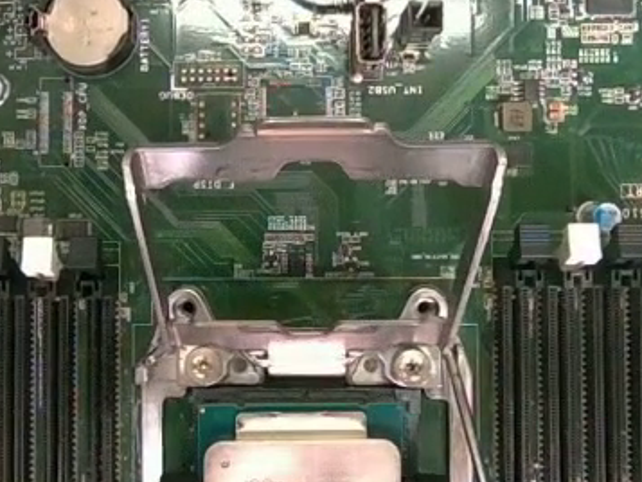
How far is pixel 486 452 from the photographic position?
167 millimetres

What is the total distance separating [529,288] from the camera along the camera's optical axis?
0.543 feet

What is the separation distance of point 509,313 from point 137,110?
0.322 feet

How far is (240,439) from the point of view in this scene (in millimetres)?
155

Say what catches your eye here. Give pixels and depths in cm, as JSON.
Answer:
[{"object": "cpu cover", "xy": [317, 153], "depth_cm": 16.4}]

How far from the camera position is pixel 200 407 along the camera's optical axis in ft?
0.513

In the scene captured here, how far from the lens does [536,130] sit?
0.560 feet

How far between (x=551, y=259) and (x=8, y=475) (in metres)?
0.132

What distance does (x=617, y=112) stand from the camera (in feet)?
0.563

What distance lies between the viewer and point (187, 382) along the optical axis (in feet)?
0.526

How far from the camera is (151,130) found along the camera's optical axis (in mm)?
165

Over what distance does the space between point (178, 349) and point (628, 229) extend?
10.0 centimetres

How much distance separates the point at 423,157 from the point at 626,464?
0.272 feet

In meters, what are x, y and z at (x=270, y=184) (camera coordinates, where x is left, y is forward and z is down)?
(0.012, 0.167, -0.013)

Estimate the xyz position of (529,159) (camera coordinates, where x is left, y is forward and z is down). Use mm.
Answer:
(-48, 170, -19)
